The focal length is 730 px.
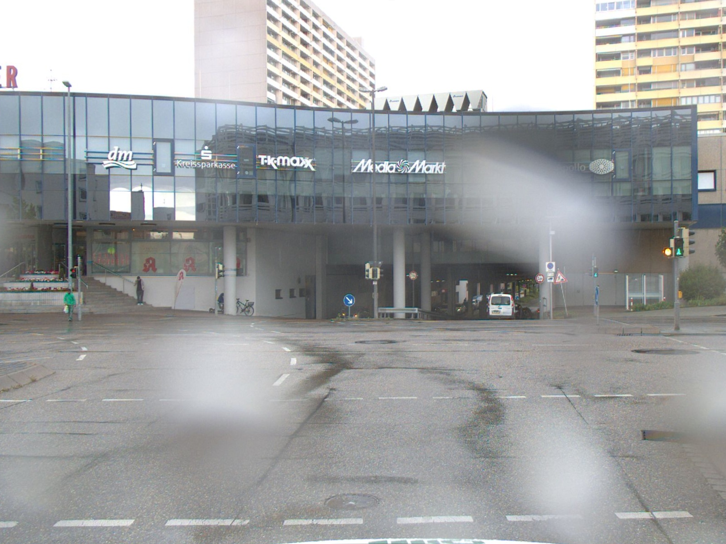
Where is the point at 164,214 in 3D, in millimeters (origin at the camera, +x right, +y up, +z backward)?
(-11564, 3212, -43169)

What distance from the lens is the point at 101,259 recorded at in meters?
47.7

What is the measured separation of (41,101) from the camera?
42.2 meters

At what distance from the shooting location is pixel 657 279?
5278cm

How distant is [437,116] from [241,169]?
42.7 ft

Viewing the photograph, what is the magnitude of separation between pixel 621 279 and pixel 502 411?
4858cm

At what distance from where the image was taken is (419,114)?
47.1 m

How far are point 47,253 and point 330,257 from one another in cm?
2264

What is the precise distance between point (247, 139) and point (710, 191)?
32.7 metres

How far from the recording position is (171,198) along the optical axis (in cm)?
4340

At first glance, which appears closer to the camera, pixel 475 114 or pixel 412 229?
pixel 475 114

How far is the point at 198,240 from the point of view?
48703 mm

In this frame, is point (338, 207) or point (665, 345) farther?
point (338, 207)

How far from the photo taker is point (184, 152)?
43.5 meters

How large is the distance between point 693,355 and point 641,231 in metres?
41.5

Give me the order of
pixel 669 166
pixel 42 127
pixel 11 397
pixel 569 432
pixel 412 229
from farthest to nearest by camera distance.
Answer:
1. pixel 412 229
2. pixel 669 166
3. pixel 42 127
4. pixel 11 397
5. pixel 569 432

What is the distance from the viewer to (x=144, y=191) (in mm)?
43052

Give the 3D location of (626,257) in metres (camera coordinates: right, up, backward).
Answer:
(19.43, 1.06, -53.44)

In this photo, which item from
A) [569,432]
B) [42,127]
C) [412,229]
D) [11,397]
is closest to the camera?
[569,432]

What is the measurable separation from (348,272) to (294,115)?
81.9ft

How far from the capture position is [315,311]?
197 feet

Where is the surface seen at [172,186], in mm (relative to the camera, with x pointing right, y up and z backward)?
(-11137, 4797, -43378)

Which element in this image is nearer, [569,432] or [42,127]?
[569,432]
